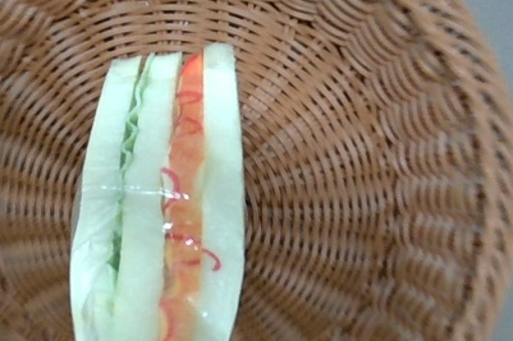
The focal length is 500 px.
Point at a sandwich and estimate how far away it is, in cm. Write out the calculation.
Location: (155, 243)
Edges: (69, 274), (242, 279)
Apparent size = √((242 − 69)² + (279 − 274)²) = 173 px
Physical size ≈ 4.8 cm
Distance = focal length × physical size ÷ apparent size = 500 × 4.8 ÷ 173 = 13.9 cm
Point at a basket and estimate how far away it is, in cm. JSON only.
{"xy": [392, 153], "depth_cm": 24.2}
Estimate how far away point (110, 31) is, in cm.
23.6
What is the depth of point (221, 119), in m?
0.163
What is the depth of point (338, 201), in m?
0.248
